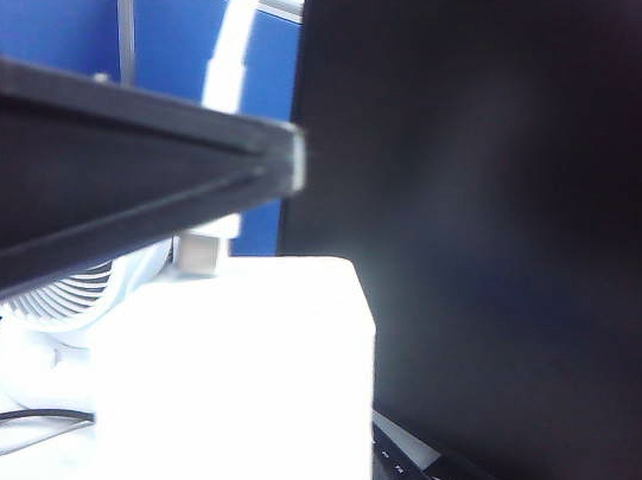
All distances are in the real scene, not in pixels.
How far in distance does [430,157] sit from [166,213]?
275 mm

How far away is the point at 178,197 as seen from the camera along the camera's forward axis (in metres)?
0.08

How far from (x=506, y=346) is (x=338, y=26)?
23.4cm

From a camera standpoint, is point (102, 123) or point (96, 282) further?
point (96, 282)

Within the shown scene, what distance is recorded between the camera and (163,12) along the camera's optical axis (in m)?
0.64

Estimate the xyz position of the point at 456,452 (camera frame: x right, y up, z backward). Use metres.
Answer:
(0.108, -0.170, -0.437)

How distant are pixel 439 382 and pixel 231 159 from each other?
0.37 meters

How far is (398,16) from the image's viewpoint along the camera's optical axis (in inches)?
12.18

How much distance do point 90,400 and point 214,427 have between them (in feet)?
1.93

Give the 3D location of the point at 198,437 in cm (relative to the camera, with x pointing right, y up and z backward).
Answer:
(-1.6, -2.7, -7.3)

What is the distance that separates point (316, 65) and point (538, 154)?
0.15 meters

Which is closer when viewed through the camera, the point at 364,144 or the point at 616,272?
the point at 616,272

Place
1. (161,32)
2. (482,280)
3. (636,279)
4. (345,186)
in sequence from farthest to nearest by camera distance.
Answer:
(161,32), (345,186), (482,280), (636,279)

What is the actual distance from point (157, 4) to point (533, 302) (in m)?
0.55

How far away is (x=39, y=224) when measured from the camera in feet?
0.25

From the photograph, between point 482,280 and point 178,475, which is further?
point 482,280

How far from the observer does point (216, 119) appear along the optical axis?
0.08m

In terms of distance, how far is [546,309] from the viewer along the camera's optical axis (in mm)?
333

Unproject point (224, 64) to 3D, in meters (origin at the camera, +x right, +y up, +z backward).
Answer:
(-0.015, 0.028, -0.086)

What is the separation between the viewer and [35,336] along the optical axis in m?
0.65

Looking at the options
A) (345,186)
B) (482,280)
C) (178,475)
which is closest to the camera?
(178,475)

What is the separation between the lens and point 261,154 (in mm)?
82

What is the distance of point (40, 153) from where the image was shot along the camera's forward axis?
0.08 m
